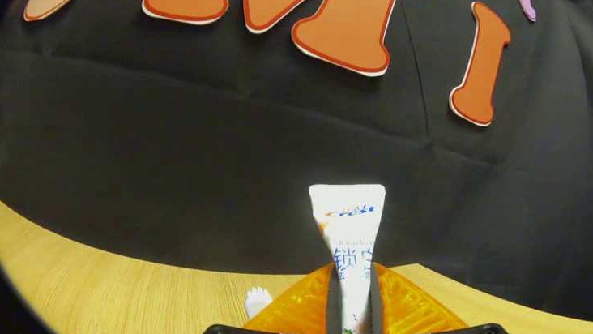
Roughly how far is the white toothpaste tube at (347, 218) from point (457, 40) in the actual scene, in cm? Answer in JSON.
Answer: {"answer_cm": 51.2}
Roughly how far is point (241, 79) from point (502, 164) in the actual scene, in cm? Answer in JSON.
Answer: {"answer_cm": 69.2}
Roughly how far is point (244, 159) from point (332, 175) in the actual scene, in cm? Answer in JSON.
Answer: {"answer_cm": 14.4}
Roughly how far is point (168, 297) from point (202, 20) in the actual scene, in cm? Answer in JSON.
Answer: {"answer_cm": 44.9}
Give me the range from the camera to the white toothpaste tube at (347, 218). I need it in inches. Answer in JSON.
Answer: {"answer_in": 5.3}
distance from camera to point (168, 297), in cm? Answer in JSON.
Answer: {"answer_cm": 32.2}
